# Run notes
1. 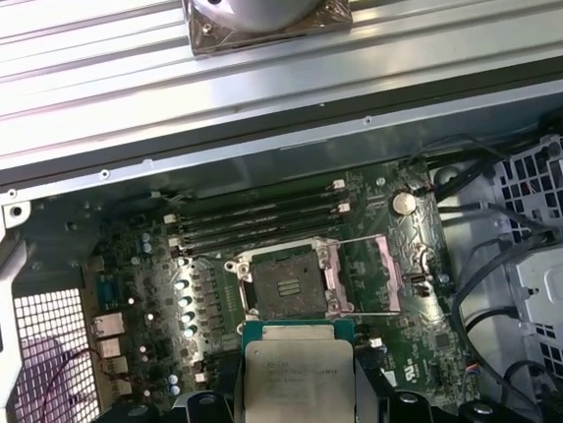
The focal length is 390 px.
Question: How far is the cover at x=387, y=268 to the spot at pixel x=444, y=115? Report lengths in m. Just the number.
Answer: 0.169

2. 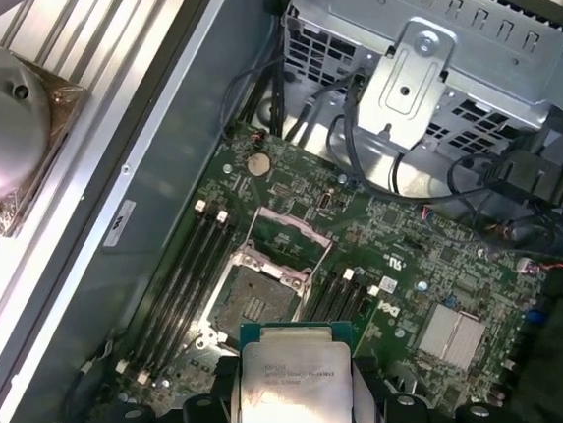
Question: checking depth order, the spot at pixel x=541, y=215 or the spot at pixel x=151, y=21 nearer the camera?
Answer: spot at pixel x=541, y=215

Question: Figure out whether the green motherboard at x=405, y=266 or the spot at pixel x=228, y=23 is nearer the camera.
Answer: spot at pixel x=228, y=23

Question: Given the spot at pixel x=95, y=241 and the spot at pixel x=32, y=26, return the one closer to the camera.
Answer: spot at pixel x=95, y=241

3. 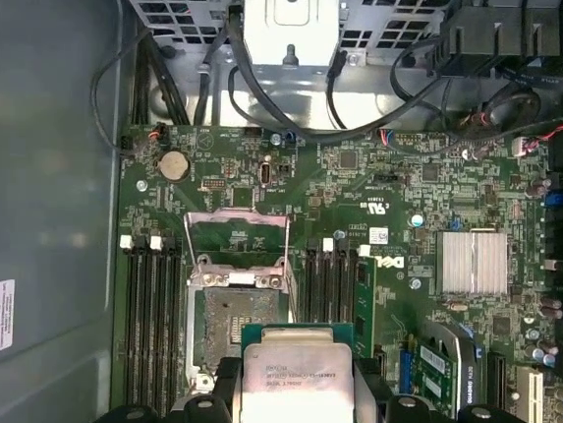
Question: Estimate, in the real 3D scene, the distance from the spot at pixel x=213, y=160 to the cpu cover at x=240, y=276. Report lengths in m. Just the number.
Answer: 0.084

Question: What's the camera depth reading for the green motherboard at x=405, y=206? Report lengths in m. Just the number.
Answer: 0.276

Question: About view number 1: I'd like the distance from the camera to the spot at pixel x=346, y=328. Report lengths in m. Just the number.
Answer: 0.163

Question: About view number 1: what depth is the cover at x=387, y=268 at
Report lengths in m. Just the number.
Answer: 0.341

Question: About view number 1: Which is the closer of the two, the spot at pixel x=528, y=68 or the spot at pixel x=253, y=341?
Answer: spot at pixel x=253, y=341

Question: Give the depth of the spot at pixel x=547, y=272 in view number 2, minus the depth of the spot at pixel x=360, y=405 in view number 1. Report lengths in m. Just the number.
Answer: 0.195

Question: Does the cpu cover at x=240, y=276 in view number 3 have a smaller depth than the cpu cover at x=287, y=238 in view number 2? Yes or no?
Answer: Yes

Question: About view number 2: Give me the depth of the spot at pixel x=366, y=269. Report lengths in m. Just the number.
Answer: 0.335

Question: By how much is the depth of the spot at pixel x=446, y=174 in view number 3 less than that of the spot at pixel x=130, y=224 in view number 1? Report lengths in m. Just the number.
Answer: 0.067

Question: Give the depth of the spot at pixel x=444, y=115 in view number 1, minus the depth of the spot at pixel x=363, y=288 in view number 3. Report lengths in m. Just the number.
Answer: -0.048

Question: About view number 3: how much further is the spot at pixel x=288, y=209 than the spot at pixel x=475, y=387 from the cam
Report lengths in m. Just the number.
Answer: 0.075

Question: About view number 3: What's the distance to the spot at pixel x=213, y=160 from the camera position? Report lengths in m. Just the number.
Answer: 0.278

